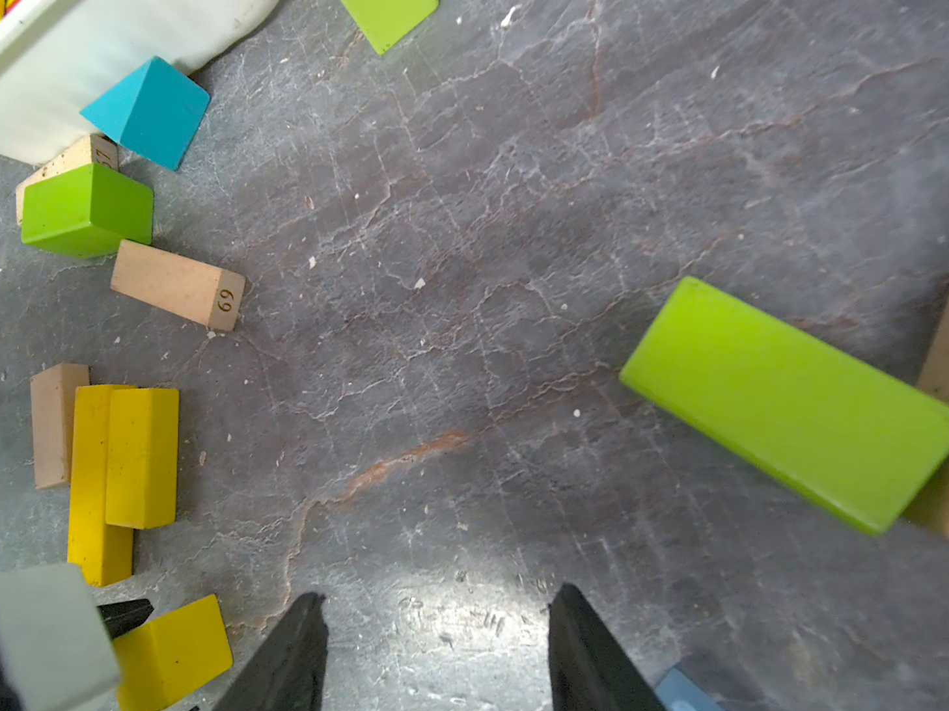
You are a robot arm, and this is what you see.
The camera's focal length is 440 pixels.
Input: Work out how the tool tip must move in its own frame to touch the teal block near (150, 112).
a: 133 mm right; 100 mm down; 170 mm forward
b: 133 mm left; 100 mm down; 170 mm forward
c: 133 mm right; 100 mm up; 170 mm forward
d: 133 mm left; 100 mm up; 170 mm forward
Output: d
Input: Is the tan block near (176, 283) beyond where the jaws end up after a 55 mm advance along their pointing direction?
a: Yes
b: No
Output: a
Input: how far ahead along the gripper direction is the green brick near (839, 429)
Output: 17 mm
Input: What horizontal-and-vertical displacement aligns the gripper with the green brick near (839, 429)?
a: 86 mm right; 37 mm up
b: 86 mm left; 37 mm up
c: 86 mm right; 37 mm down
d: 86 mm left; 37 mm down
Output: a
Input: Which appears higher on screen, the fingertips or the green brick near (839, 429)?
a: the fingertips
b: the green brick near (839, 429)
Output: b
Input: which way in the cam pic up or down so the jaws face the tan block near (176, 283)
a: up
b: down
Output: a
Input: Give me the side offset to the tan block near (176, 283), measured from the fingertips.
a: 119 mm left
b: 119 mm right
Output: a
